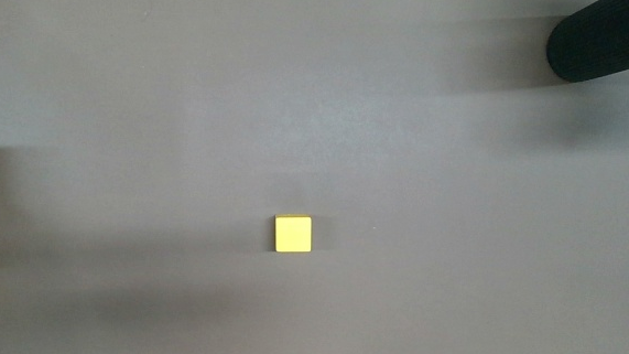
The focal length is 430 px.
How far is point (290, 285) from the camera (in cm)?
67.7
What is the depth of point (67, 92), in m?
0.627
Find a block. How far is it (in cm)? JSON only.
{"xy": [294, 232], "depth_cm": 61.8}
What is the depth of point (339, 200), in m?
0.658
